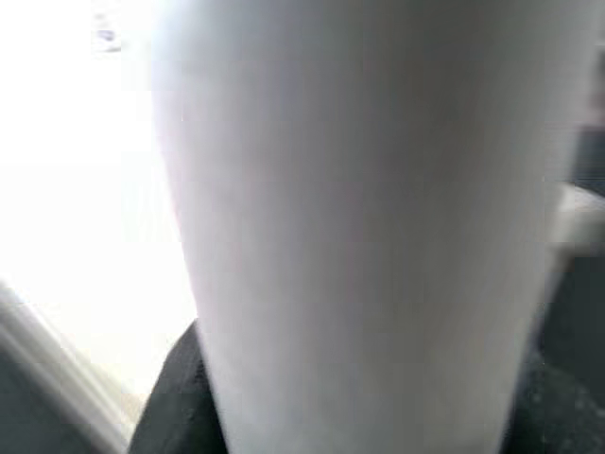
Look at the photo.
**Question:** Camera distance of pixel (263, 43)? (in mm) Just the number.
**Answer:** 35

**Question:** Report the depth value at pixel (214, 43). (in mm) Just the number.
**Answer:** 36

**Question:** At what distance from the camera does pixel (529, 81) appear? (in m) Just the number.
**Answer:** 0.038

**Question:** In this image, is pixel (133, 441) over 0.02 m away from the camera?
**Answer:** yes

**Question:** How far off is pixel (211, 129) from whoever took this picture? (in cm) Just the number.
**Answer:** 4.1

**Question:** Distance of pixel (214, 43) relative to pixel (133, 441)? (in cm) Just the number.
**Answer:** 5.6

